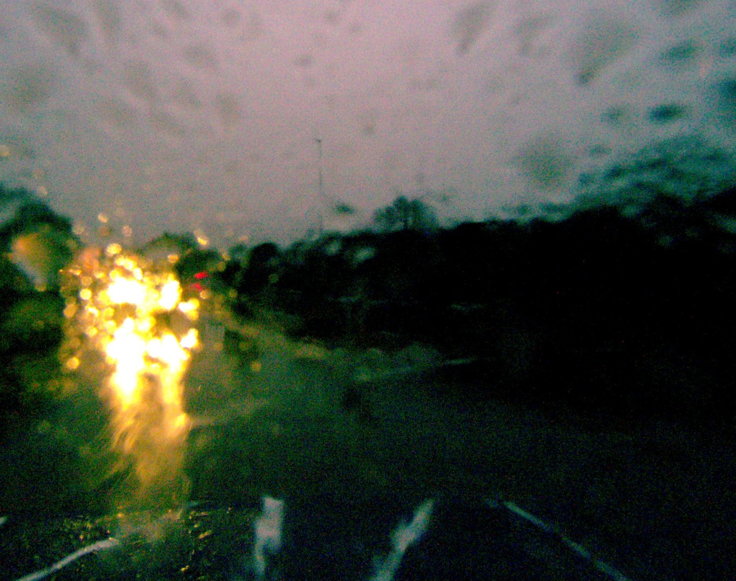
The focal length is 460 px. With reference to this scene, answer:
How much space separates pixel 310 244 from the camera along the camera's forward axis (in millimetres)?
28144

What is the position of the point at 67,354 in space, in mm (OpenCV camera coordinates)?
(-5746, 1247, 7772)

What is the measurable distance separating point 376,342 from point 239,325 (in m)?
4.65

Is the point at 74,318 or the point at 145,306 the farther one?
the point at 74,318

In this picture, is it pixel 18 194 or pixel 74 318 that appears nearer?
pixel 74 318

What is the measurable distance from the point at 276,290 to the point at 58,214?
15924 mm

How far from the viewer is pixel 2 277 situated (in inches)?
673

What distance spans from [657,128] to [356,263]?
28.8 meters

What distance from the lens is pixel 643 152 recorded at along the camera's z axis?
4037 cm

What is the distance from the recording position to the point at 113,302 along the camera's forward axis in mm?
14062

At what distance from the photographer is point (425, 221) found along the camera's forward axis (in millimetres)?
77067

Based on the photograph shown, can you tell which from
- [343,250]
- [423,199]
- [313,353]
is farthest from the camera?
[423,199]

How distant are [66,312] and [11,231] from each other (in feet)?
45.2

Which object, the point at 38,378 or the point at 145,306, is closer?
the point at 38,378

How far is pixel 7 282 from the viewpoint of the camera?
18173 millimetres

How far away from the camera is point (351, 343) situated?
9185 millimetres

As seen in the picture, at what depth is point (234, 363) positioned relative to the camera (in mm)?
13977

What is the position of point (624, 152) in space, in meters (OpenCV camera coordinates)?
(20.17, -11.44, 42.56)

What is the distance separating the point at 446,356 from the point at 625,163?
37.8 metres

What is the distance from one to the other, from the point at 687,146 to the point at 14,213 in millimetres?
47450

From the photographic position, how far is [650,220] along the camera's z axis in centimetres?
1473

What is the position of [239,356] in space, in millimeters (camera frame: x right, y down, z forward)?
(-4169, 2085, 13974)

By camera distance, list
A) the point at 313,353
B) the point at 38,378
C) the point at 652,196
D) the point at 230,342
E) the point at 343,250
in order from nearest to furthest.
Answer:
1. the point at 38,378
2. the point at 313,353
3. the point at 230,342
4. the point at 343,250
5. the point at 652,196
